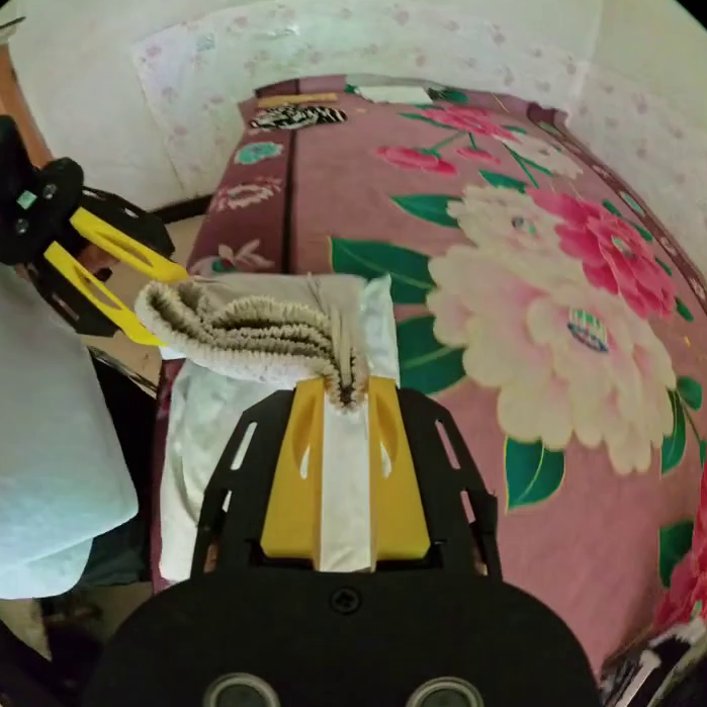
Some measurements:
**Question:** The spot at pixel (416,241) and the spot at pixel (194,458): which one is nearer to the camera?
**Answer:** spot at pixel (194,458)

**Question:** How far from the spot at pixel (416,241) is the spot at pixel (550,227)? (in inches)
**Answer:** 20.1

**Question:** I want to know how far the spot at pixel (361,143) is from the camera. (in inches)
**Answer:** 36.2

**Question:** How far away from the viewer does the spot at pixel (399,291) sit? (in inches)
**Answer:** 21.3

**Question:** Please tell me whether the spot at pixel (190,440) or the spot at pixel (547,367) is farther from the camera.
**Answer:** spot at pixel (547,367)

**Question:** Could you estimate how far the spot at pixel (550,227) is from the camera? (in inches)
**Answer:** 28.9

